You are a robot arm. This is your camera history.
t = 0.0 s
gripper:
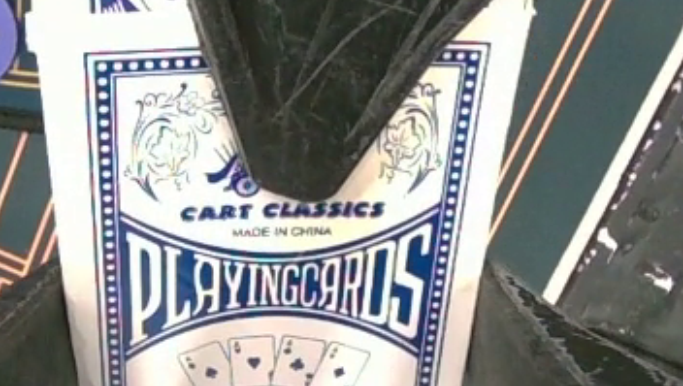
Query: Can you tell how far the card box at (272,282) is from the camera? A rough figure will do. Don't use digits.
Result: One hundred twenty-four millimetres
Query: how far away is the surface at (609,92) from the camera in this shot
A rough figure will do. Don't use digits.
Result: Three hundred forty-four millimetres
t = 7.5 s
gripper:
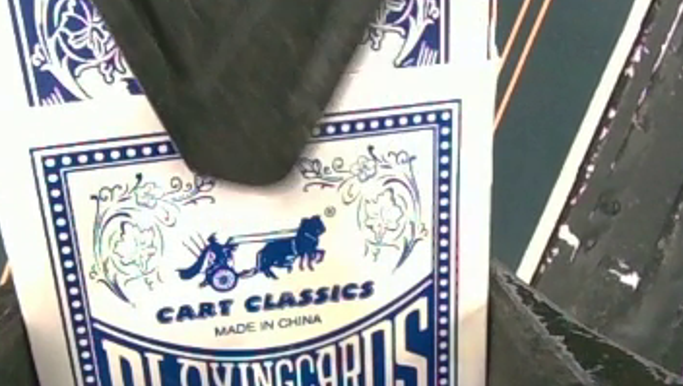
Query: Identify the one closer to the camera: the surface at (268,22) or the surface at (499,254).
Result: The surface at (268,22)
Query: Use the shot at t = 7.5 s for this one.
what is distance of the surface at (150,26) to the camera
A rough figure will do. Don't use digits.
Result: Eighty-one millimetres
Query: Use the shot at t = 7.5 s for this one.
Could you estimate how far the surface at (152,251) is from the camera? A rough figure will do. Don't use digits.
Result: One hundred eight millimetres
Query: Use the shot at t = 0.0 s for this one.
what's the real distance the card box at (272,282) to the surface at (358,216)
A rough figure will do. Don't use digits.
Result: Sixteen millimetres
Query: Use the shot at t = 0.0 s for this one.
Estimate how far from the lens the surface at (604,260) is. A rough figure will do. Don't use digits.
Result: Three hundred sixty-three millimetres
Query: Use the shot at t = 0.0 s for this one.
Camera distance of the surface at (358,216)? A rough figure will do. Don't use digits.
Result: One hundred nineteen millimetres
